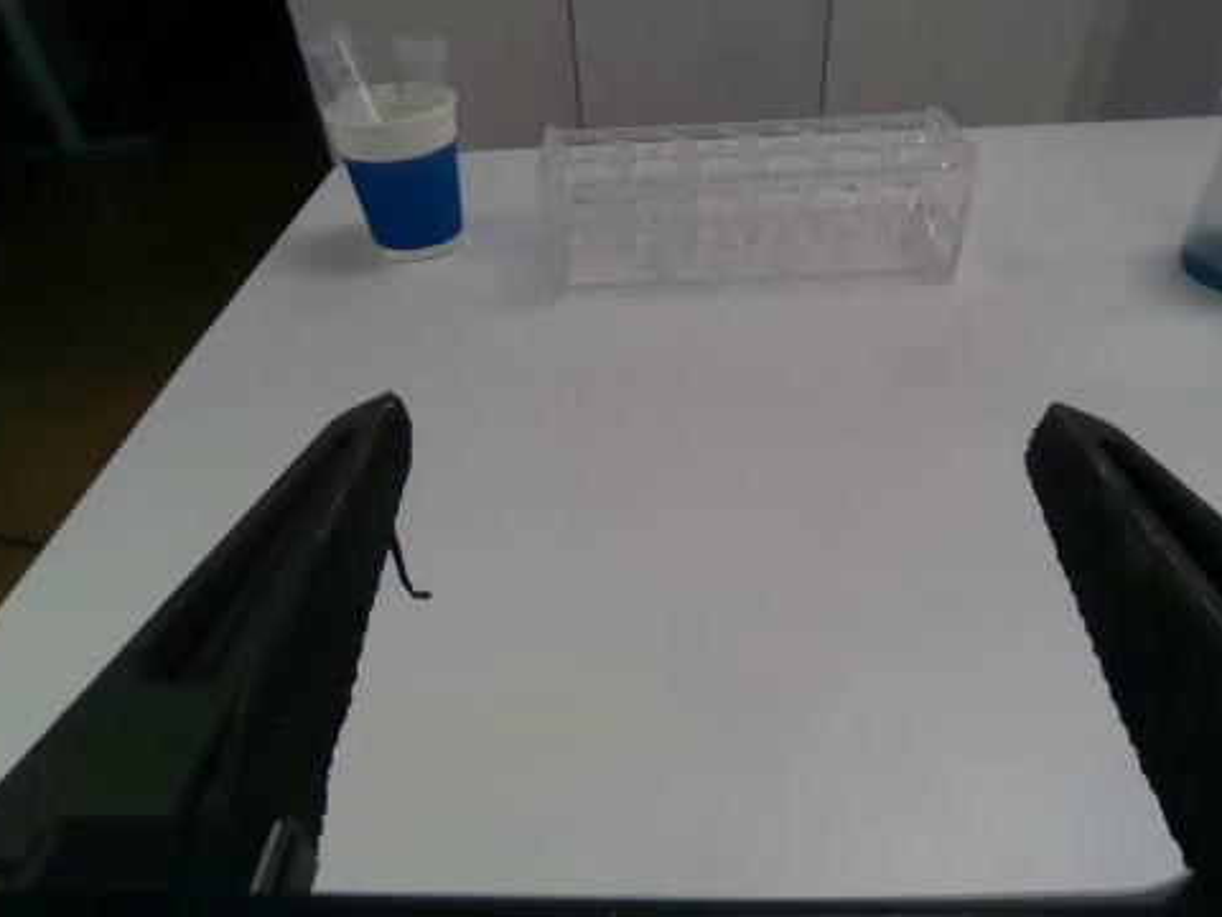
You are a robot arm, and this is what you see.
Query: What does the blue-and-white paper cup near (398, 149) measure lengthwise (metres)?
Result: 0.11 m
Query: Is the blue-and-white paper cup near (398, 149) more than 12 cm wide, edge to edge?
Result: No
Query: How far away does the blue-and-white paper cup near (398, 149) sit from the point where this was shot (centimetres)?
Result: 48 cm
